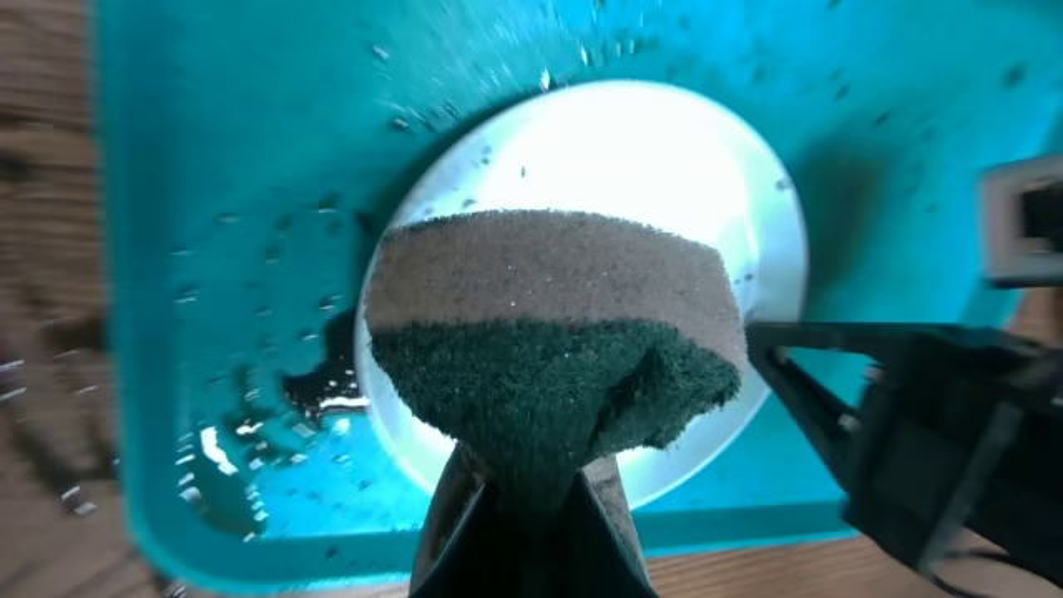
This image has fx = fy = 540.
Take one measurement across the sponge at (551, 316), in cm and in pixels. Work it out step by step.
Actual size: about 4.1 cm
Endpoints: (492, 213), (627, 448)
Apparent size = sqrt((627 - 492)^2 + (448 - 213)^2) = 271 px
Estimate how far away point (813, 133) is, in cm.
22.8
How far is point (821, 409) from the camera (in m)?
0.219
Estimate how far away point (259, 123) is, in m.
0.169
